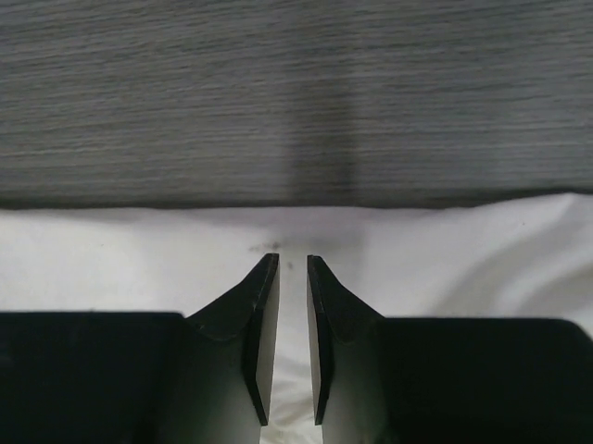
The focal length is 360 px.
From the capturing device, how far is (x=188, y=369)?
0.04 m

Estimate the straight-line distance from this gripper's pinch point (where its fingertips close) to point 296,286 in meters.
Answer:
0.03

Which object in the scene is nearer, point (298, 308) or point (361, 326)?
point (361, 326)

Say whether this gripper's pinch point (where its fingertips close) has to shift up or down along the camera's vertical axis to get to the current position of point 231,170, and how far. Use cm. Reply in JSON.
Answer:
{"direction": "up", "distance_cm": 4.2}

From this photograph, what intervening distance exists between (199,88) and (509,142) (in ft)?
0.42

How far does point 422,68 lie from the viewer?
0.14 m

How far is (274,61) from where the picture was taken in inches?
5.83

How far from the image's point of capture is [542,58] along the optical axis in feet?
0.42

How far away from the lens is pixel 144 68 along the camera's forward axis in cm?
16.2

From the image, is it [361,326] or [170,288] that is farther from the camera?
[170,288]

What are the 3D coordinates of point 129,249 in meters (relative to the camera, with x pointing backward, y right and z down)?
(-0.192, -0.090, 0.015)

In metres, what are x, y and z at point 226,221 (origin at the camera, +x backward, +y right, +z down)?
(-0.171, -0.034, 0.000)

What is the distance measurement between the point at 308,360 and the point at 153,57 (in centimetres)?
16.0

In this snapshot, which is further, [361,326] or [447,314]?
[447,314]

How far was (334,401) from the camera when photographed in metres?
0.06

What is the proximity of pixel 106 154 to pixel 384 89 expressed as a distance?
0.451 ft

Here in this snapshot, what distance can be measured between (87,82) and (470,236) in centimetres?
18.6

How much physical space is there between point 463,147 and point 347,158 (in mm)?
46

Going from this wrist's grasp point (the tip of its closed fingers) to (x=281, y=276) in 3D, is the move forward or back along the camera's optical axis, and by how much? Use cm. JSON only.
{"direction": "forward", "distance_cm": 2.2}

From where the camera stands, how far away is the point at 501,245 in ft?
0.48

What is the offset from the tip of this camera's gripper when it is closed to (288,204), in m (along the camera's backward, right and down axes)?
(-0.018, -0.001, -0.026)

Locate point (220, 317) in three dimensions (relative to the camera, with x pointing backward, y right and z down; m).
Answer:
(-0.083, -0.018, 0.022)

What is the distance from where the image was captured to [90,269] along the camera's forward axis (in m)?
0.20

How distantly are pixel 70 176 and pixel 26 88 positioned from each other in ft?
0.15

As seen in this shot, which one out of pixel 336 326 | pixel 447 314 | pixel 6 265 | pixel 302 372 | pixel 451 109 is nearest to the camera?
pixel 336 326

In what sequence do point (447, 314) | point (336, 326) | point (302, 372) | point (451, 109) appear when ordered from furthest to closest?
point (302, 372) > point (447, 314) > point (451, 109) > point (336, 326)

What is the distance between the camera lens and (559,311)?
0.14 metres
